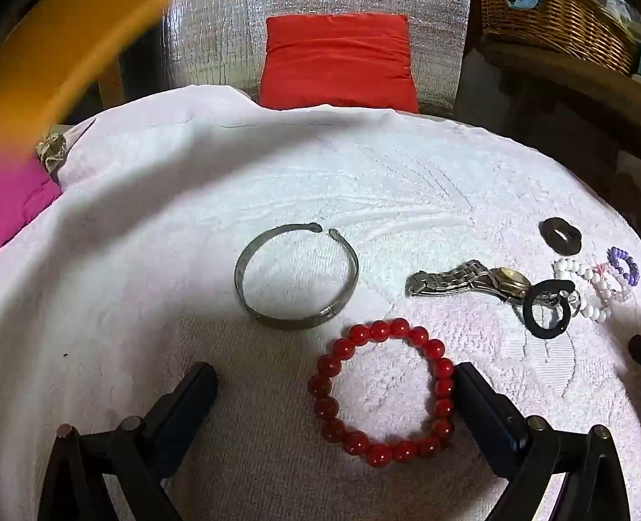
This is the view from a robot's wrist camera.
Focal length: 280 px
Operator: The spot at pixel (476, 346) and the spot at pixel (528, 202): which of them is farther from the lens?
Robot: spot at pixel (528, 202)
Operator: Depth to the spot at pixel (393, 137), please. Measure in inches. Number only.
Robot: 12.1
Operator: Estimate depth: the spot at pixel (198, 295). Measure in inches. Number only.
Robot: 5.3
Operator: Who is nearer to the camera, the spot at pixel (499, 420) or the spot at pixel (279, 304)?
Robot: spot at pixel (499, 420)
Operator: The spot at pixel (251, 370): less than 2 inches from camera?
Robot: no
